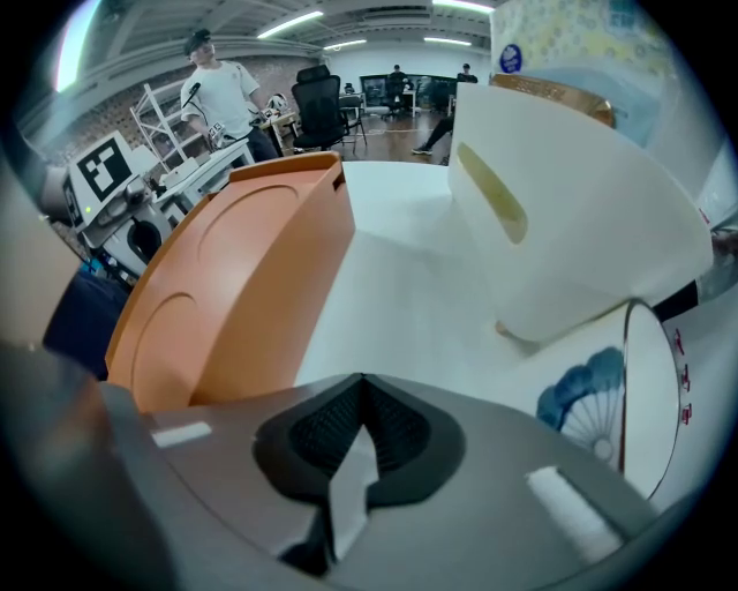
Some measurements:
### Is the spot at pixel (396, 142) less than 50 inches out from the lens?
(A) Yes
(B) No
B

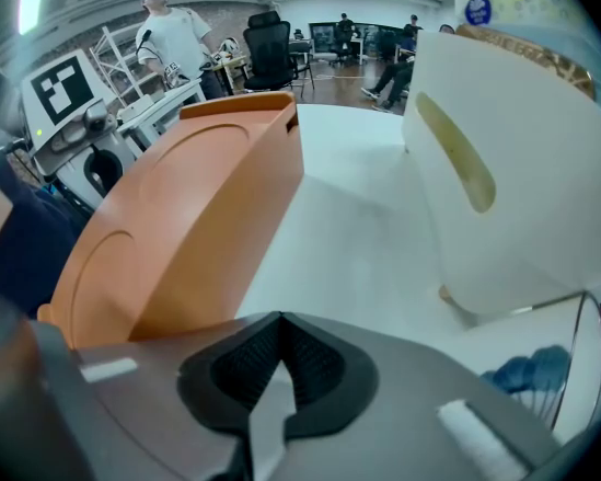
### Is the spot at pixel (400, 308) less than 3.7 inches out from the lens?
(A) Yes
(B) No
B

